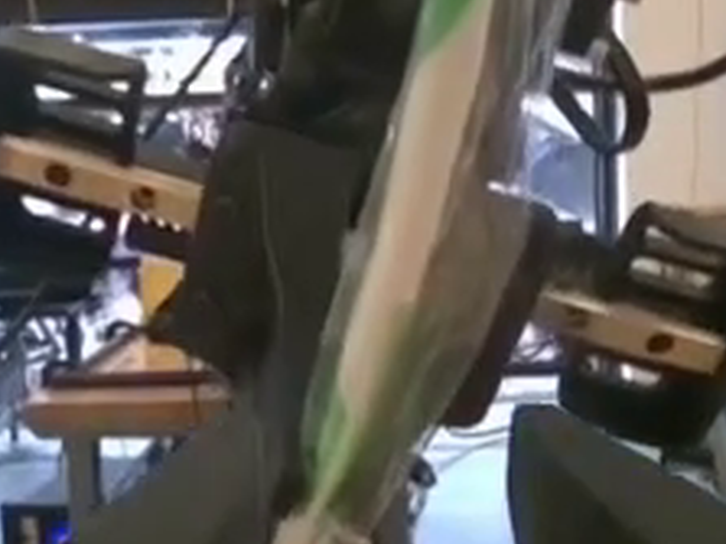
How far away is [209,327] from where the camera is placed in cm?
22.9

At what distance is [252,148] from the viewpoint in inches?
8.36

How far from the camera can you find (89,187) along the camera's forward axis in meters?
0.233

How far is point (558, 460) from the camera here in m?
0.092

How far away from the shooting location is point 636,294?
24.6cm

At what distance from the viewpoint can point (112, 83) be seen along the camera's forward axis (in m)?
0.229

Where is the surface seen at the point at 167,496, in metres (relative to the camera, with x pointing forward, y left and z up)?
(0.081, 0.015, -0.017)

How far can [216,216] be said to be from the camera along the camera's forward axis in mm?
219

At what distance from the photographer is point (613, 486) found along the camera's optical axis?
0.086 m

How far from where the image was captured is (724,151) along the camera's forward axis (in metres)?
4.434

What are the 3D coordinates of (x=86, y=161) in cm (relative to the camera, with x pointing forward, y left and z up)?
(23.3, 6.2, 2.5)

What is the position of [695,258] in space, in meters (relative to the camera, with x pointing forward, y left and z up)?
(0.240, -0.074, 0.003)

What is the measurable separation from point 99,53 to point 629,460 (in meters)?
0.171
